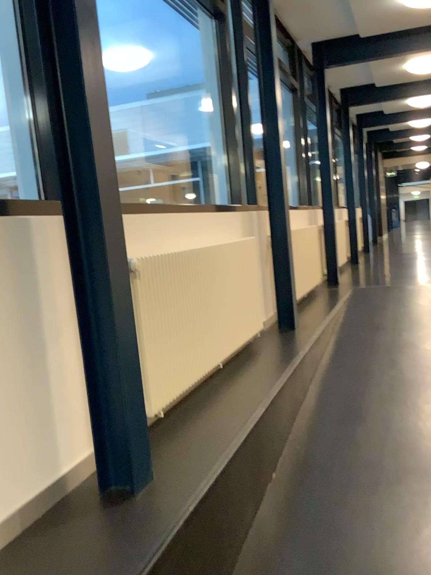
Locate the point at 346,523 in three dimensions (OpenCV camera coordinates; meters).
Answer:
(0.58, 1.05, 2.65)

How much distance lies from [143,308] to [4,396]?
938 millimetres

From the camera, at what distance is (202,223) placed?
400cm

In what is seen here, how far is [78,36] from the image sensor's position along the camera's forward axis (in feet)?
6.64

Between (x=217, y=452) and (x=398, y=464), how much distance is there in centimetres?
115

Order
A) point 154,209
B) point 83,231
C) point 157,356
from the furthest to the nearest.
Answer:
point 154,209 → point 157,356 → point 83,231

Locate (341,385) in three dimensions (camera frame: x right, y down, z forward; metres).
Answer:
(0.90, 0.70, 4.30)

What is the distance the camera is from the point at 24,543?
1875 millimetres

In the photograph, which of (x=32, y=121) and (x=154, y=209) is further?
(x=154, y=209)

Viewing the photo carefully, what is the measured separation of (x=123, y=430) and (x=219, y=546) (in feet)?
1.97

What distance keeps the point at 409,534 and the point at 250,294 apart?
89.6 inches

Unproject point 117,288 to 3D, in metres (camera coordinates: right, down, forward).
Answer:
(-0.35, 0.00, 2.16)

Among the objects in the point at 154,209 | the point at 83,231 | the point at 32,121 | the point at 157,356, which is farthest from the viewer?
the point at 154,209

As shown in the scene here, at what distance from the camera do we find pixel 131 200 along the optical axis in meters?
3.04

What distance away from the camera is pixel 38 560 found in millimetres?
1759

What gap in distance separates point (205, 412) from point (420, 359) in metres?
2.25

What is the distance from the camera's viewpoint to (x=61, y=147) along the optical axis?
90.9 inches

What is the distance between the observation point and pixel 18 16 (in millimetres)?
2396

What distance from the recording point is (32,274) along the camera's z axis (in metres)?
2.17

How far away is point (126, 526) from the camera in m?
1.96

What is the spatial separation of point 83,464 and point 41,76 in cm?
156

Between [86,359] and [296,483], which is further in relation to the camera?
[296,483]
